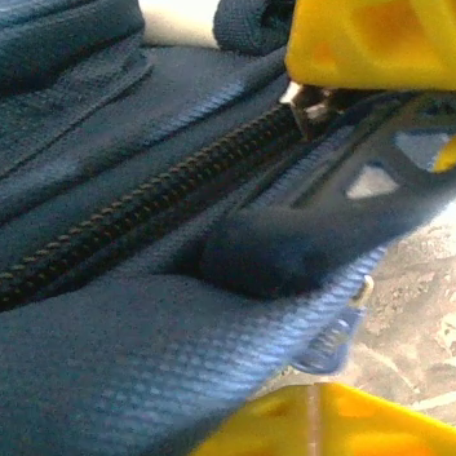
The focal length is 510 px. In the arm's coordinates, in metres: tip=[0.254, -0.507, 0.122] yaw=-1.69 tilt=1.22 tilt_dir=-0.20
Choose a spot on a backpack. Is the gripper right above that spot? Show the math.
Backpack: pixel (134, 221)
Spot straight below the gripper: (304, 408)
Error right in the image ≈ -0.034 m
Error up in the image ≈ 0.017 m
Image right, in the arm's axes = (cos(yaw), sin(yaw)) = (cos(-1.69), sin(-1.69)) = (-0.119, -0.993)
Image up, in the arm's axes = (-sin(yaw), cos(yaw)) = (0.993, -0.119)
Move = error right * image right + error up * image up = -0.034 * (-0.119, -0.993) + 0.017 * (0.993, -0.119) = (0.021, 0.032) m
New position = tip + move = (0.254, -0.507) + (0.021, 0.032) = (0.275, -0.475) m
Distance to move = sqrt(0.021^2 + 0.032^2) = 0.038 m
Lined up (within 0.02 m)? 0.038 >= 0.02, so no
